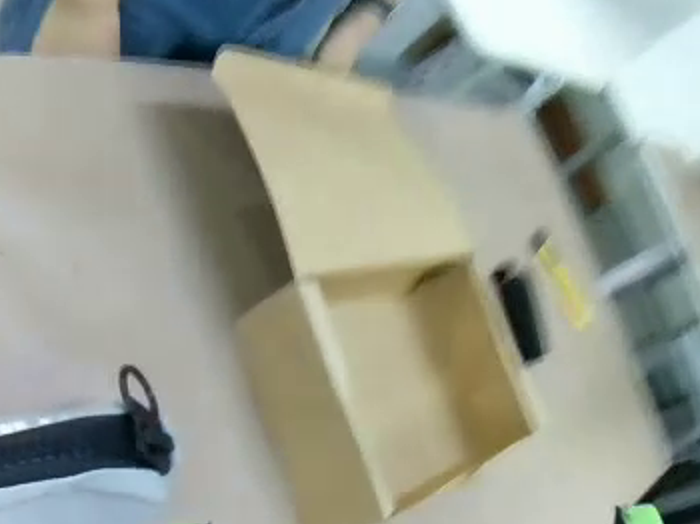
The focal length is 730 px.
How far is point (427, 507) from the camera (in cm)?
64.2
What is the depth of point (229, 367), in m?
0.549
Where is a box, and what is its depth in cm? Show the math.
Pixel: (381, 355)
Endpoints: (265, 59), (430, 494)
Size in pixels = √((430 − 265)² + (494 − 59)²) = 465 px
Physical size ≈ 40.6 cm
Depth = focal length × physical size ÷ size in pixels = 730 × 40.6 ÷ 465 = 63.7 cm
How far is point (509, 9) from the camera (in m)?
1.244
